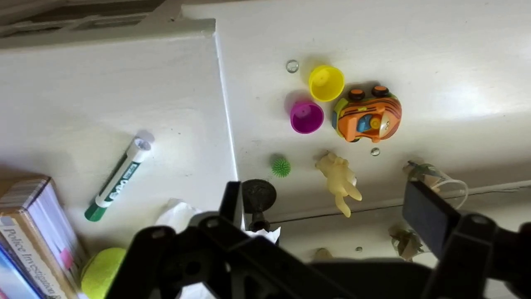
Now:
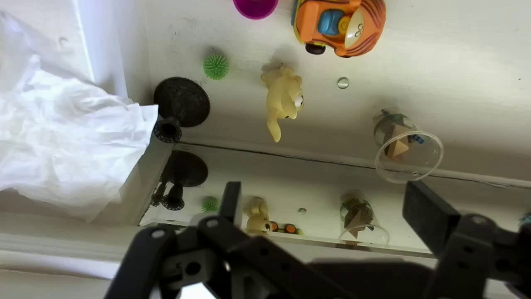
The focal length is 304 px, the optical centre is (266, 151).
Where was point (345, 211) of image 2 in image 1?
[396, 242]
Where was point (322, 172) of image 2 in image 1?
[370, 217]
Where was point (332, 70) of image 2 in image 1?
[366, 146]
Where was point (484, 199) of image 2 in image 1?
[503, 202]
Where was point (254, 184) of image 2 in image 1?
[317, 239]
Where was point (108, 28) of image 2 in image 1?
hidden
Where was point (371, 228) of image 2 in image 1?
[423, 252]
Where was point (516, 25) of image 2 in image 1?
[491, 85]
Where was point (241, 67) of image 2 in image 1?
[297, 160]
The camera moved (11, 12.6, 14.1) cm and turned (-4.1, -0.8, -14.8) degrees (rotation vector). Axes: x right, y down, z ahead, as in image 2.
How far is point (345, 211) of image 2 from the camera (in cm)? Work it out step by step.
In image 1: (396, 242)
Lens distortion: small
Corrected for the turn = (396, 242) rotated by (4.1, 0.8, 14.8) degrees = (374, 249)
Shift in y = 249 - 211 = 38 px
Pixels from centre = 249 - 151 = 98 px
Depth = (focal length · move down - pixels from centre · move ahead) / shift = (304 · 12.6 - 98 · 14.1) / 38 = (3830.4 - 1381.8) / 38 = 2448.6 / 38 = 64.4 cm
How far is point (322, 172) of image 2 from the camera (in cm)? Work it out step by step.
In image 1: (370, 217)
Lens distortion: small
Corrected for the turn = (370, 217) rotated by (4.1, 0.8, 14.8) degrees = (356, 219)
Shift in y = 219 - 172 = 47 px
Pixels from centre = 219 - 151 = 68 px
Depth = (focal length · move down - pixels from centre · move ahead) / shift = (304 · 12.6 - 68 · 14.1) / 47 = (3830.4 - 958.8) / 47 = 2871.6 / 47 = 61.1 cm
